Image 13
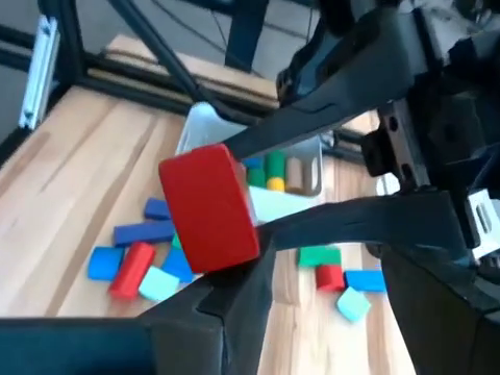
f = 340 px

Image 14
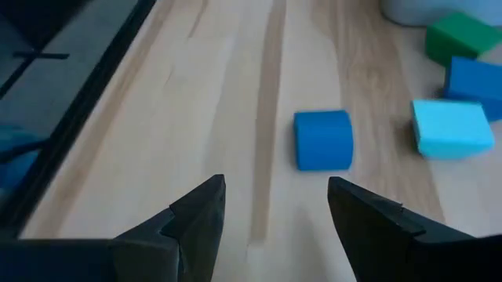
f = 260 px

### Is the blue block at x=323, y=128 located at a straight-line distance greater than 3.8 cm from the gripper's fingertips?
yes

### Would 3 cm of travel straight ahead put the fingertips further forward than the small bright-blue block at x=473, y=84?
no

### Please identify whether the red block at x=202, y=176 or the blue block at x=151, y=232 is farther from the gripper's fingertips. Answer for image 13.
the blue block

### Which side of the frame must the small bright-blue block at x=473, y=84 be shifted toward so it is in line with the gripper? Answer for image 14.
left

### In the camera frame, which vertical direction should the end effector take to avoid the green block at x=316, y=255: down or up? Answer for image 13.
up

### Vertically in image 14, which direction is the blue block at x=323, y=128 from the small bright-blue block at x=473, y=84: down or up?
down

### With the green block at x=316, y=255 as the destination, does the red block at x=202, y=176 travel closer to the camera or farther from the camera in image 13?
farther

